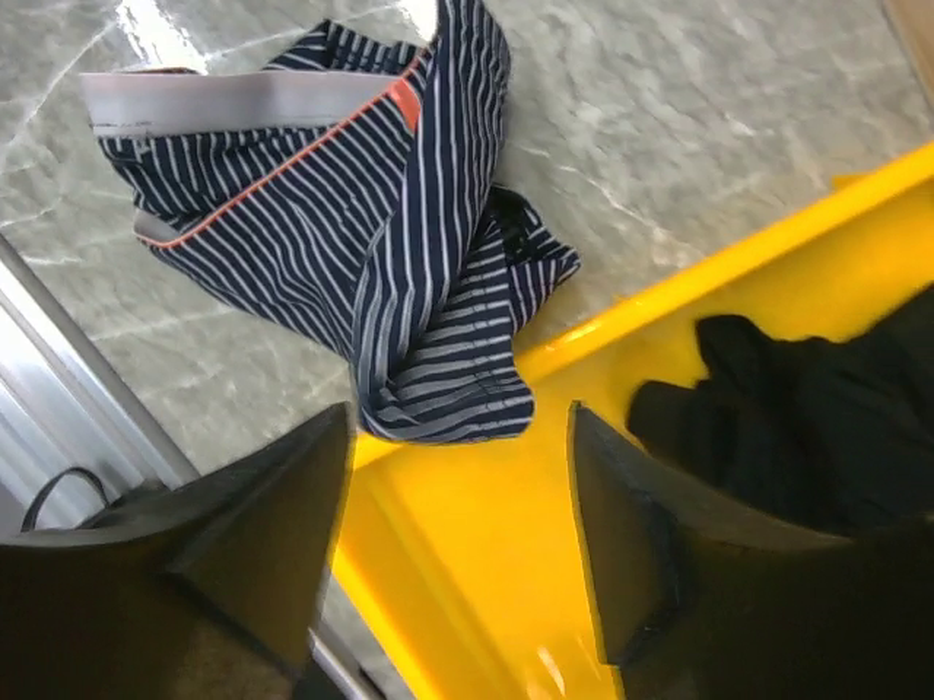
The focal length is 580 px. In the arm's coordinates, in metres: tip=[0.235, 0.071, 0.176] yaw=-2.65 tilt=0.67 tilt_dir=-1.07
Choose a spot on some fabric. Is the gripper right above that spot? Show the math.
Fabric: at (318, 188)
Going straight down, the gripper lands at: (466, 361)
Gap right in the image ≈ -0.074 m
Gap up in the image ≈ 0.068 m
Image right, in the arm's axes = (cos(yaw), sin(yaw)) = (cos(-2.65), sin(-2.65)) = (-0.882, -0.472)
Image up, in the arm's axes = (-sin(yaw), cos(yaw)) = (0.472, -0.882)
Move = gap right * image right + gap up * image up = -0.074 * (-0.882, -0.472) + 0.068 * (0.472, -0.882) = (0.097, -0.025) m
New position = tip + move = (0.235, 0.071) + (0.097, -0.025) = (0.332, 0.046) m
Length of the move = sqrt(0.097^2 + (-0.025)^2) = 0.100 m
Lined up (within 0.02 m)? 0.100 >= 0.02, so no
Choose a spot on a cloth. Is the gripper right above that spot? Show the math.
Cloth: at (812, 429)
Going straight down, the gripper lands at: (466, 361)
Gap right in the image ≈ 0.157 m
Gap up in the image ≈ -0.041 m
Image right, in the arm's axes = (cos(yaw), sin(yaw)) = (cos(-2.65), sin(-2.65)) = (-0.882, -0.472)
Image up, in the arm's axes = (-sin(yaw), cos(yaw)) = (0.472, -0.882)
Move = gap right * image right + gap up * image up = 0.157 * (-0.882, -0.472) + (-0.041) * (0.472, -0.882) = (-0.158, -0.038) m
New position = tip + move = (0.235, 0.071) + (-0.158, -0.038) = (0.077, 0.033) m
Length of the move = sqrt((-0.158)^2 + (-0.038)^2) = 0.163 m
Lined up (within 0.02 m)? 0.163 >= 0.02, so no
